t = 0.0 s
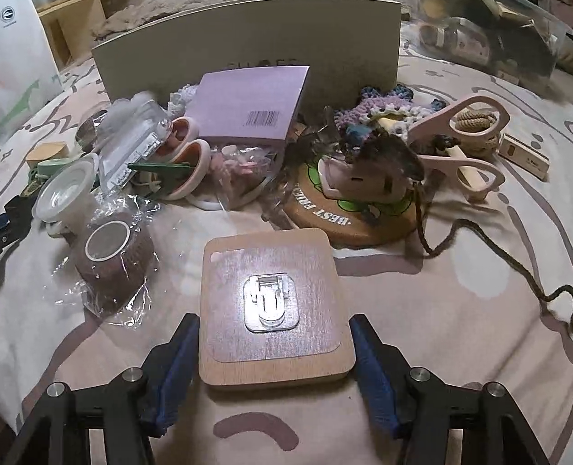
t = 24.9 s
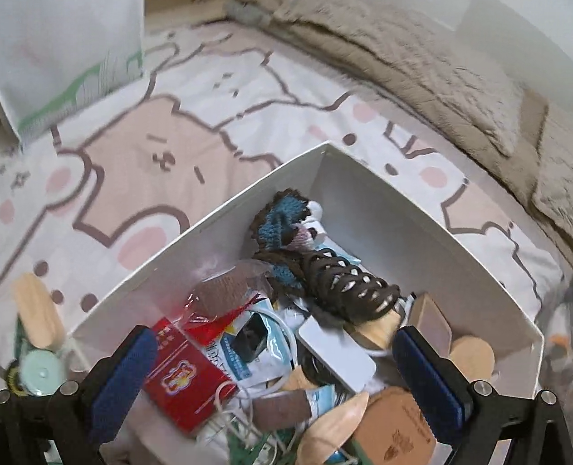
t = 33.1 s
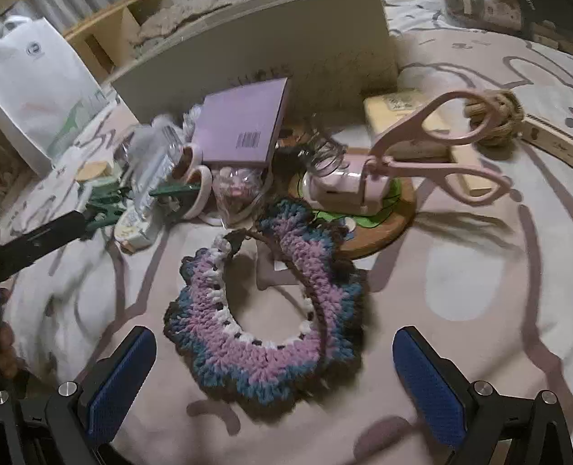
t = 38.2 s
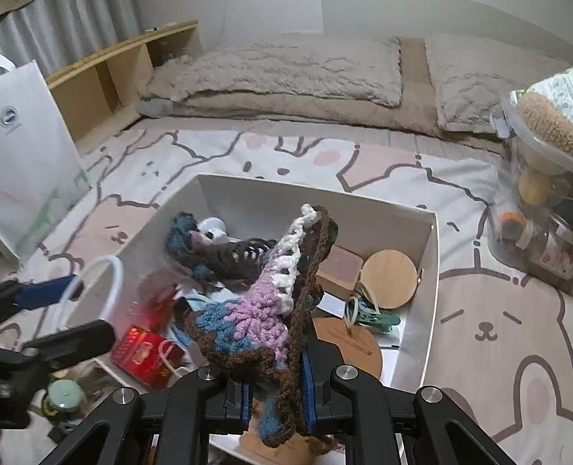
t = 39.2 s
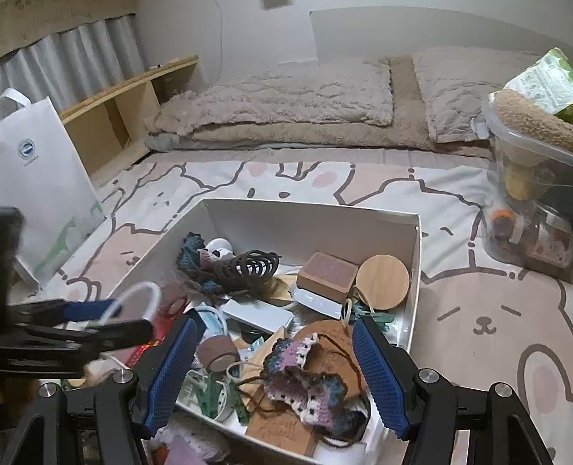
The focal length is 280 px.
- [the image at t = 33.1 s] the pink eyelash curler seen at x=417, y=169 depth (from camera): 5.6 in.
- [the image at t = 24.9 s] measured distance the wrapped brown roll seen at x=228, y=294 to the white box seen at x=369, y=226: 6.3 in.
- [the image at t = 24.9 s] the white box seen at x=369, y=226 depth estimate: 11.0 in.
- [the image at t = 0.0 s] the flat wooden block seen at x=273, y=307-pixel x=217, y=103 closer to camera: The flat wooden block seen at x=273, y=307.
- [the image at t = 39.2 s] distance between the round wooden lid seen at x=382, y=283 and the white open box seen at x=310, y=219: 4.8 in.
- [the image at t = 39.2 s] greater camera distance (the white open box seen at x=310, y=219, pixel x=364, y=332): The white open box seen at x=310, y=219.
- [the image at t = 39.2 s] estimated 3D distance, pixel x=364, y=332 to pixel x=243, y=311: 9.6 in.
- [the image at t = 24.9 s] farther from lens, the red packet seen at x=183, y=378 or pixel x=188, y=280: Pixel x=188, y=280.
